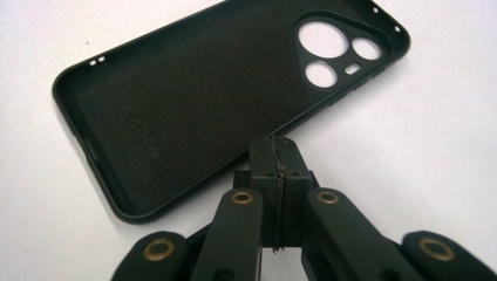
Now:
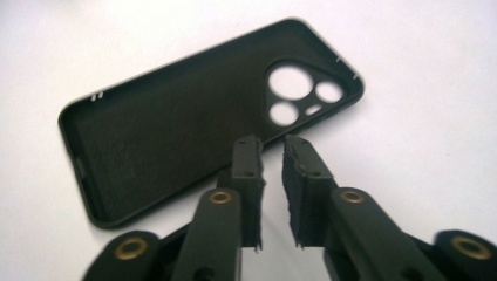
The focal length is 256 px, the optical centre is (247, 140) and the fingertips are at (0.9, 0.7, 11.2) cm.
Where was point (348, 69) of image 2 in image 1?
[388, 22]
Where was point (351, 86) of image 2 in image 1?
[393, 41]
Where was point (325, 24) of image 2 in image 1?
out of view
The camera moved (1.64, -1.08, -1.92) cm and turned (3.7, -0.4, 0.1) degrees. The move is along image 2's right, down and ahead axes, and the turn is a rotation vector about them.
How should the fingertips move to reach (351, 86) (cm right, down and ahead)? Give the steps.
Match in image 1: (393, 41)
Lens distortion: small
With the camera's turn undone = (393, 41) rotated by (-3.7, 0.4, -0.1) degrees = (392, 59)
Shift in x = 392 - 351 = 41 px
Pixels from centre = 392 - 247 = 145 px
Depth = (focal length * move right - pixels from centre * move ahead) / shift = (256 * 1.64 - 145 * (-1.92)) / 41 = (419.84 - (-278.4)) / 41 = 698.24 / 41 = 17.0 cm
Right of the camera = (x - centre x) * depth / focal length = (351 - 247) * 17.0 / 256 = 6.9 cm
Down from the camera = (y - centre y) * depth / focal length = (86 - 140) * 17.0 / 256 = -3.6 cm
Offset = (right, down, depth) - fingertips = (6.9, -3.6, 17.0) - (0.9, 0.7, 11.2) = (6.0, -4.3, 5.8) cm
Between the fingers? no
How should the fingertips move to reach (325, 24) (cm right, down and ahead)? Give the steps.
Match in image 1: out of view, so can't triangulate
Depth: about 19.6 cm
Right of the camera = (x - centre x) * depth / focal length = (325 - 247) * 19.6 / 256 = 6.0 cm
Down from the camera = (y - centre y) * depth / focal length = (24 - 140) * 19.6 / 256 = -8.9 cm
Offset = (right, down, depth) - fingertips = (6.0, -8.9, 19.6) - (0.9, 0.7, 11.2) = (5.1, -9.6, 8.4) cm
Between the fingers? no
